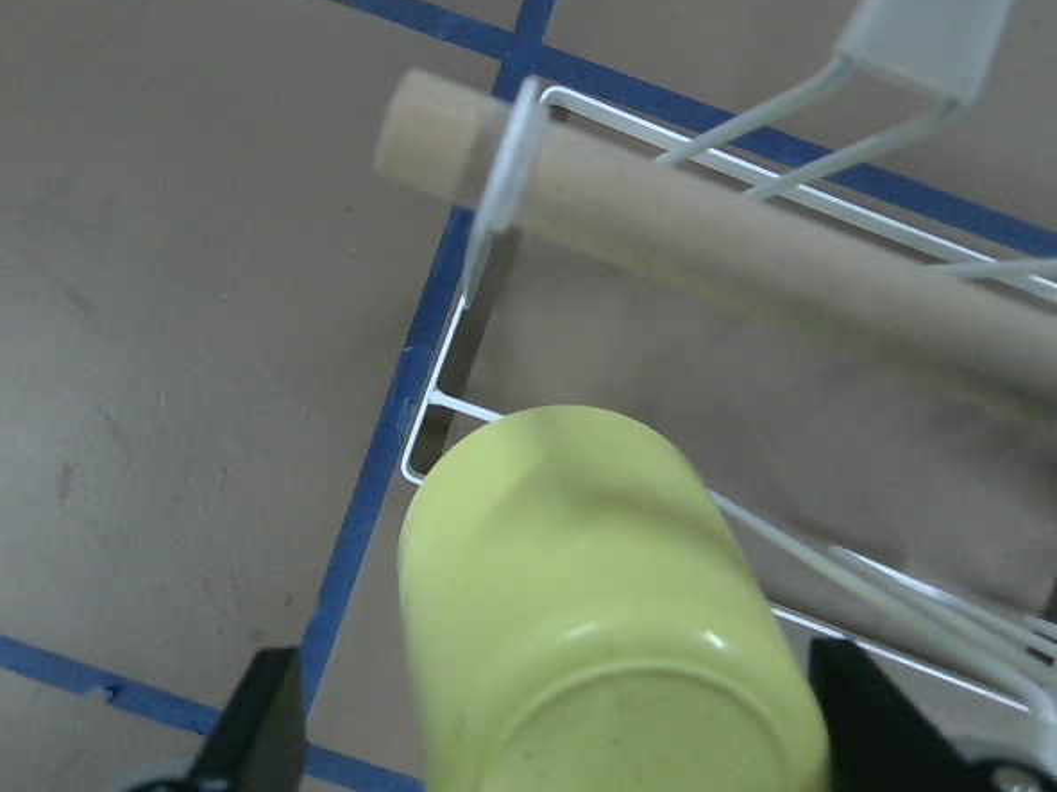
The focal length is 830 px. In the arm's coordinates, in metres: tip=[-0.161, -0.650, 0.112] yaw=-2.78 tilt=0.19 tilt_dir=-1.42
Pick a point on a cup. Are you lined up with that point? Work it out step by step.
Cup: at (601, 631)
Spot straight below the gripper: (549, 662)
Error right in the picture ≈ 0.002 m
Error up in the picture ≈ 0.019 m
Picture right, in the arm's axes = (cos(yaw), sin(yaw)) = (cos(-2.78), sin(-2.78)) = (-0.935, -0.354)
Picture up, in the arm's axes = (-sin(yaw), cos(yaw)) = (0.354, -0.935)
Move = error right × picture right + error up × picture up = 0.002 × (-0.935, -0.354) + 0.019 × (0.354, -0.935) = (0.005, -0.018) m
Goal = tip + move = (-0.161, -0.650) + (0.005, -0.018) = (-0.156, -0.668) m
Length of the move = √(0.005² + (-0.018)²) = 0.019 m
Lined up (within 0.02 m)? 0.019 < 0.02, so yes
